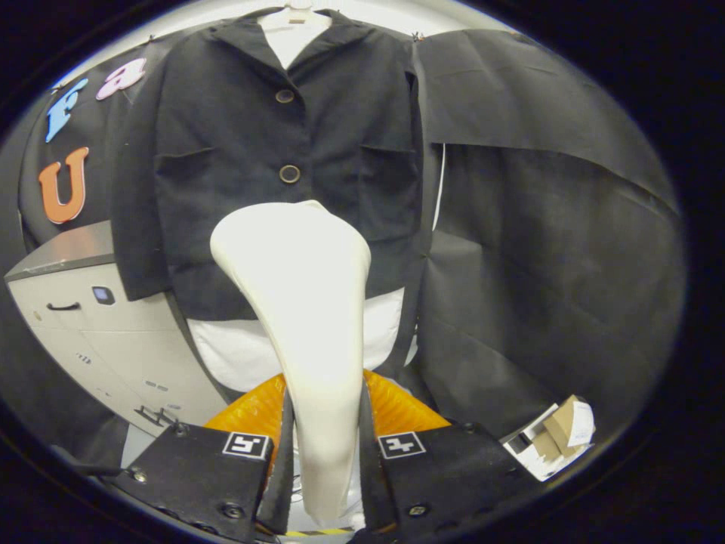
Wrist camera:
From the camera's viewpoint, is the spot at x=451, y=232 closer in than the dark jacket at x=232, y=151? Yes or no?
no
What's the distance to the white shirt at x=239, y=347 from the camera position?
27.9 cm
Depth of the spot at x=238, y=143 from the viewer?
19.6 cm
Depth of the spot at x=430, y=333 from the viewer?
96.5 cm
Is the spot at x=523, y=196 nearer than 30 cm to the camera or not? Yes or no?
no
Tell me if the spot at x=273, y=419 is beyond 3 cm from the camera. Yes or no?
yes
